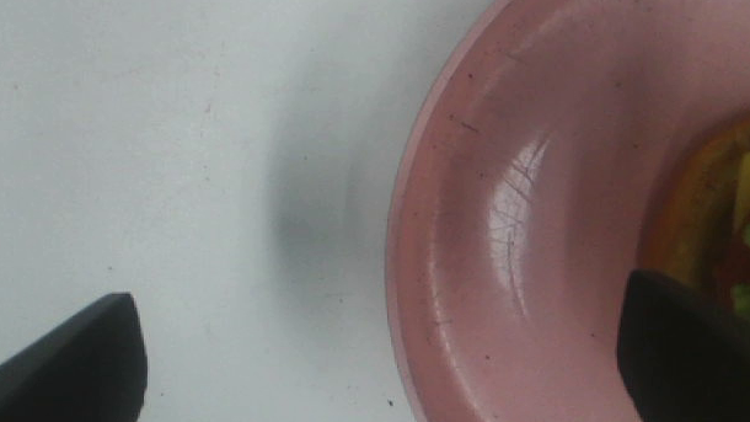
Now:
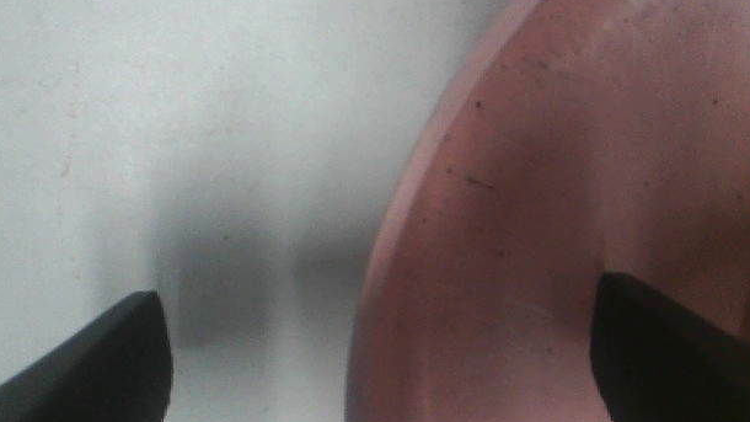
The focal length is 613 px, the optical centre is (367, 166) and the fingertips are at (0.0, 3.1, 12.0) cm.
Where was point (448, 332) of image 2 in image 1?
[446, 226]
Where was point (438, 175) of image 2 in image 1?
[443, 118]
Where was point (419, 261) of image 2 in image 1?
[430, 175]
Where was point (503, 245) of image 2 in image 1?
[483, 169]
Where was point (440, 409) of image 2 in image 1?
[440, 278]
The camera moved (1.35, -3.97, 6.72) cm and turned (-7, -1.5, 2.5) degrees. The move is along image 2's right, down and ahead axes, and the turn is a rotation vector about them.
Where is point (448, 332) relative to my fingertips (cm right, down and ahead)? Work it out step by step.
Match in image 1: (446, 226)
Lens distortion: small
Corrected for the turn = (446, 226) rotated by (7, 1.5, -2.5) degrees = (463, 147)
Shift in y = 147 - 332 = -185 px
Pixels from centre = 147 - 166 = -19 px
Depth = (focal length * move down - pixels from centre * move ahead) / shift = (613 * (-3.97) - (-19) * 6.72) / (-185) = (-2433.61 - (-127.68)) / (-185) = -2305.93 / (-185) = 12.5 cm
Right of the camera = (x - centre x) * depth / focal length = (448 - 367) * 12.5 / 613 = 1.7 cm
Down from the camera = (y - centre y) * depth / focal length = (332 - 166) * 12.5 / 613 = 3.4 cm
From the fingertips = (right, down, depth) - fingertips = (1.7, 3.4, 12.5) - (0.0, 3.1, 12.0) = (1.7, 0.3, 0.5) cm
Would closing now pinch that exact spot? yes
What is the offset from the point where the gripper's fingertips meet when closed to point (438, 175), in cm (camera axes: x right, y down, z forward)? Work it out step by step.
Match in image 1: (443, 118)
Lens distortion: small
Corrected for the turn = (443, 118) rotated by (7, 1.5, -2.5) degrees = (457, 38)
Shift in y = 38 - 175 = -137 px
Pixels from centre = 38 - 166 = -128 px
Depth = (focal length * move down - pixels from centre * move ahead) / shift = (613 * (-3.97) - (-128) * 6.72) / (-137) = (-2433.61 - (-860.16)) / (-137) = -1573.45 / (-137) = 11.5 cm
Right of the camera = (x - centre x) * depth / focal length = (438 - 367) * 11.5 / 613 = 1.3 cm
Down from the camera = (y - centre y) * depth / focal length = (175 - 166) * 11.5 / 613 = 0.2 cm
From the fingertips = (right, down, depth) - fingertips = (1.3, 0.2, 11.5) - (0.0, 3.1, 12.0) = (1.3, -2.9, -0.5) cm
Would closing now pinch that exact spot? no
